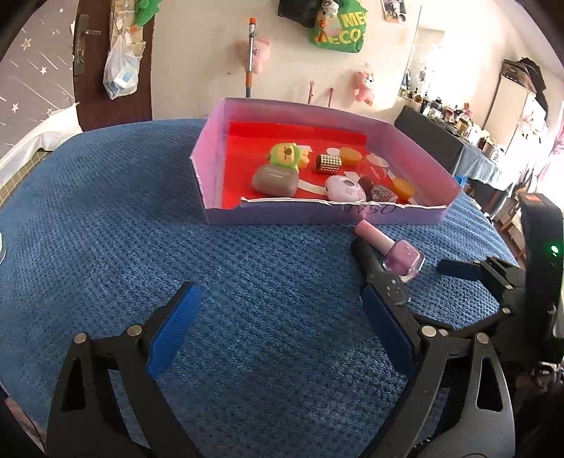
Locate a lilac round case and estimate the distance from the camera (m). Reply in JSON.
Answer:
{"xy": [344, 189], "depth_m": 0.226}

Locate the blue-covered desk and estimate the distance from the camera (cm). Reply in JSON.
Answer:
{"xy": [141, 229], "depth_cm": 17.4}

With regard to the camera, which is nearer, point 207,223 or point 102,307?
point 102,307

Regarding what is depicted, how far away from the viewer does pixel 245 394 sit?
10.0 cm

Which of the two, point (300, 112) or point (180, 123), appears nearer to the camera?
point (300, 112)

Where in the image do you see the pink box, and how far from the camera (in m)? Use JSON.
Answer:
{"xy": [352, 215], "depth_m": 0.203}

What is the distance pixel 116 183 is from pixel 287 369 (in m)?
0.28

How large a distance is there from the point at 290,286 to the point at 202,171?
0.12 m

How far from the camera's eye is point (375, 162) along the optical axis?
27.3 centimetres

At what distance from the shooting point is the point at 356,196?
223 millimetres

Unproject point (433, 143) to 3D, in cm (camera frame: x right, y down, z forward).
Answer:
(99.6, -53.1, 108.2)

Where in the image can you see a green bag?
(336,31)

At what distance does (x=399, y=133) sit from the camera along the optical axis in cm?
33.1

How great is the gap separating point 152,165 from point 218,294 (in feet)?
0.70

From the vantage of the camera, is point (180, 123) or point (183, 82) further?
point (183, 82)

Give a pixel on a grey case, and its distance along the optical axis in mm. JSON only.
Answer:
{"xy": [274, 180], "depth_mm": 224}

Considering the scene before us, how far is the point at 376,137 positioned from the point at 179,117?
4.449 ft

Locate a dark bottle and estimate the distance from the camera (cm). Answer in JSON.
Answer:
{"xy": [378, 190], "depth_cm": 23.8}

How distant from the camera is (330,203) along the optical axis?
0.18 meters

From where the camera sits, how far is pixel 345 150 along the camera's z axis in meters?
0.32

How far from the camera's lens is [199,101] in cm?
119.5

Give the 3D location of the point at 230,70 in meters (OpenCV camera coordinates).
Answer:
(-0.310, -0.961, 1.081)

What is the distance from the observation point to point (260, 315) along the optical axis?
141 mm
